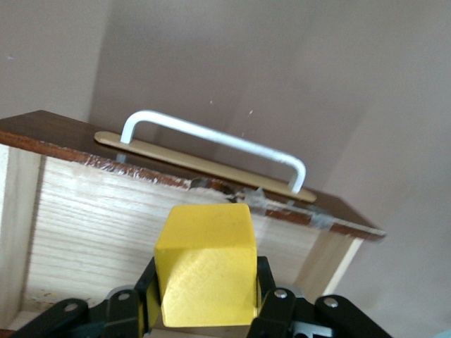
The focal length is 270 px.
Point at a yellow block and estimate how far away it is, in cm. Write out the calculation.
Pixel: (206, 248)
Edge pixels: (156, 266), (255, 263)
Span in pixels = √((255 − 156)² + (266 − 263)²) = 99 px
Physical span ≈ 4.6 cm
Depth = focal length × physical span / span in pixels = 270 × 4.6 / 99 = 12.5 cm
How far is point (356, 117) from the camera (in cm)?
39.0
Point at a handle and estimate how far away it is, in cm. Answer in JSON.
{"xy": [152, 116], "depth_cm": 21.8}
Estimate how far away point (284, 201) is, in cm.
23.5
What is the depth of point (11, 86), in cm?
32.5
